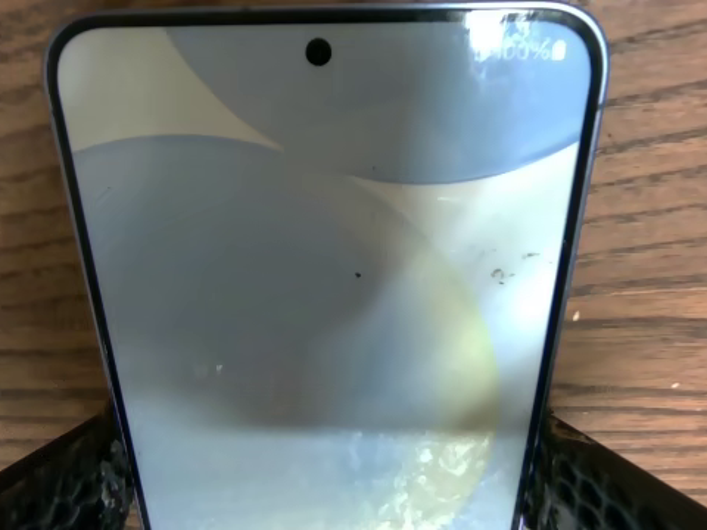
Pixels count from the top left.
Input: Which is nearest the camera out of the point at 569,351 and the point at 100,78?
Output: the point at 100,78
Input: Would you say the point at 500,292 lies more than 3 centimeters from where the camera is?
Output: yes
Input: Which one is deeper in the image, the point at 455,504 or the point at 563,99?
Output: the point at 455,504
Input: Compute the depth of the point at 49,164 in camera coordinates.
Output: about 7.5 centimeters
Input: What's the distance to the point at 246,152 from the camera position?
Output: about 7.0 centimeters
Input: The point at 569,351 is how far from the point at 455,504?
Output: about 3.7 centimeters
